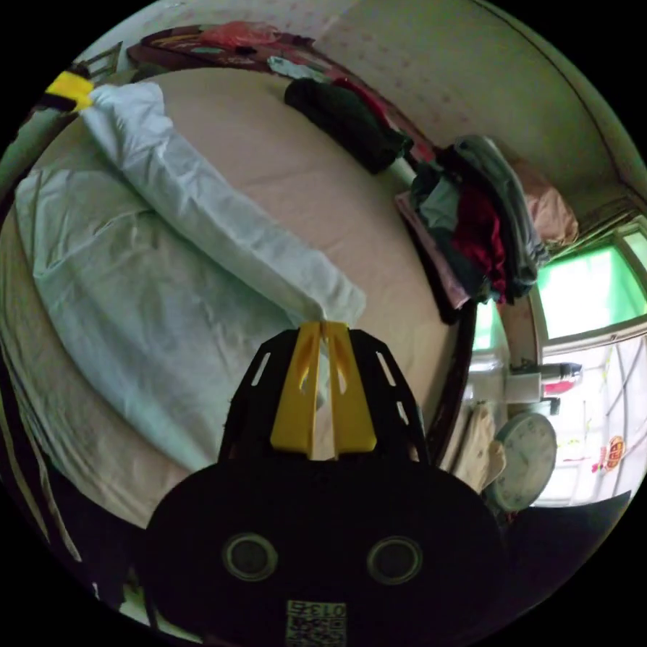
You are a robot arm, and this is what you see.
Operator: Looking from the camera, how much further away is pixel (361, 267) than pixel (161, 198)?
1) 15.3 centimeters
2) 24.4 centimeters
Robot: 1
Operator: Is the gap between the camera and pixel (179, 436) smaller than 6 centimeters?
1) No
2) Yes
Robot: 1
Operator: What's the as-the-crow-flies distance from pixel (352, 228) to pixel (361, 267)?
1) 7.0 centimeters
2) 22.3 centimeters
3) 39.8 centimeters
4) 12.5 centimeters
Robot: 1
Operator: Tell me how far into the scene pixel (352, 228) sits, measured from the camera.
1) 30.5 centimeters
2) 15.4 centimeters
Robot: 1
Operator: Pixel (213, 166) vs pixel (349, 436): how much deeper into the scene is the first?
1) 26.6 centimeters
2) 53.5 centimeters
3) 13.2 centimeters
4) 107.7 centimeters
Robot: 3
Operator: From this vantage point, how far off is pixel (467, 341)?
1) 61.8 centimeters
2) 39.8 centimeters
3) 25.7 centimeters
Robot: 2
Operator: Estimate, in the real 3D scene, the distance from pixel (213, 166) to pixel (467, 341).
1) 57.2 centimeters
2) 103.4 centimeters
Robot: 1
